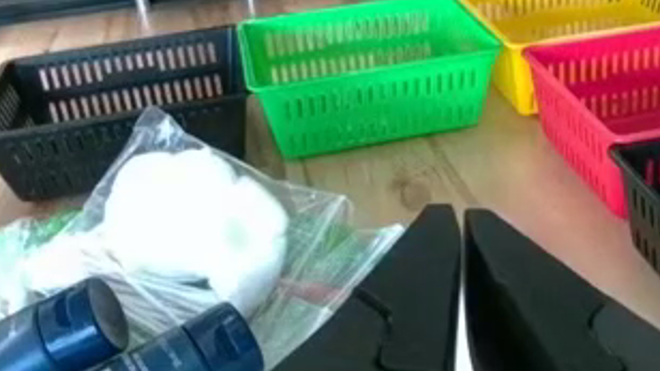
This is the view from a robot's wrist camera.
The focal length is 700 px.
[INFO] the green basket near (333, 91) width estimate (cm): 14
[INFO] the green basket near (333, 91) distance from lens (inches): 16
